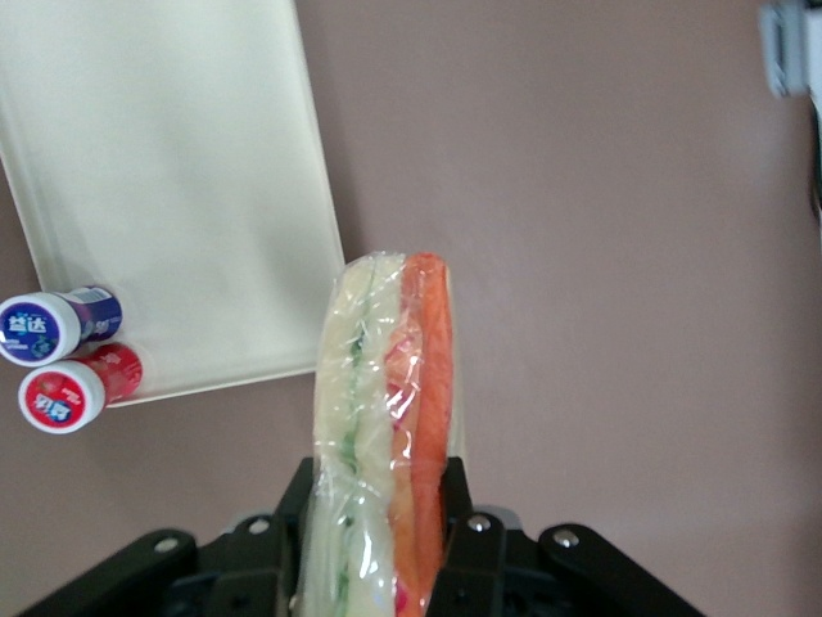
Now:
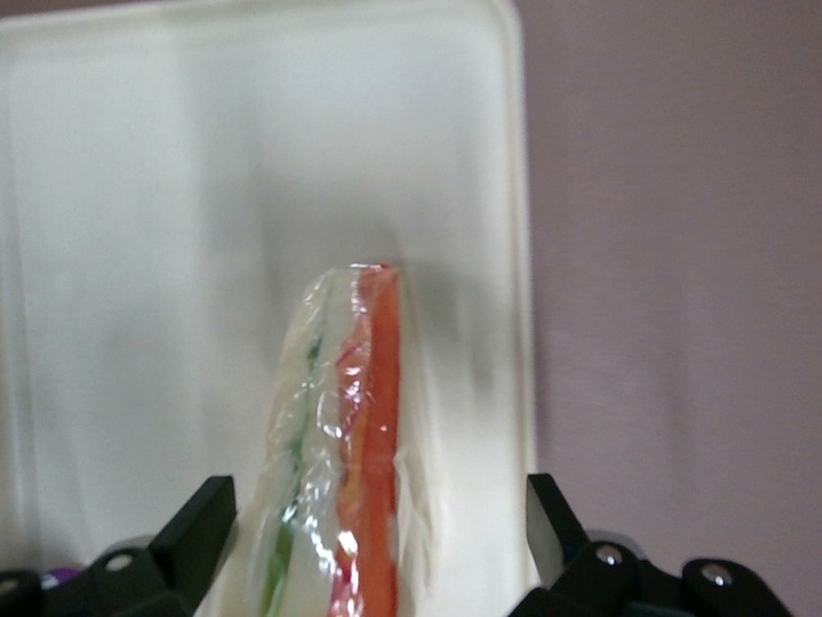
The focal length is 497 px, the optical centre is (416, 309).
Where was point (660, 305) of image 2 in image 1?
[377, 89]
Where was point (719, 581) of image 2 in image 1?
on the gripper
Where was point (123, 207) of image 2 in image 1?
[78, 70]
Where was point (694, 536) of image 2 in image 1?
[412, 204]
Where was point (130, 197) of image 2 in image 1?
[81, 63]
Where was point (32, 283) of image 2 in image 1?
[28, 122]
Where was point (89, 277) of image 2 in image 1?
[64, 114]
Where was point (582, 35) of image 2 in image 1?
out of view
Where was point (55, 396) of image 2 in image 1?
[58, 188]
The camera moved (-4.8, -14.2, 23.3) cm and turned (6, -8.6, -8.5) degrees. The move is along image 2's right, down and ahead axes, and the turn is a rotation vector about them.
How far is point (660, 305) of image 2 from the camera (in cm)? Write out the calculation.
Same point in image 1: (377, 89)
Lens distortion: small
Without the rotation = (377, 89) rotated by (-6, 8.6, 8.5) degrees = (480, 150)
Shift in x = 480 - 660 = -180 px
Pixels from centre = 480 - 416 = 64 px
Depth = (focal length * move right - pixels from centre * move ahead) / shift = (497 * (-4.8) - 64 * 23.3) / (-180) = (-2385.6 - 1491.2) / (-180) = -3876.8 / (-180) = 21.5 cm
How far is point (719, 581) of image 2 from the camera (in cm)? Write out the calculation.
Same point in image 1: it moves with the camera, so can't triangulate
Depth: about 8.7 cm
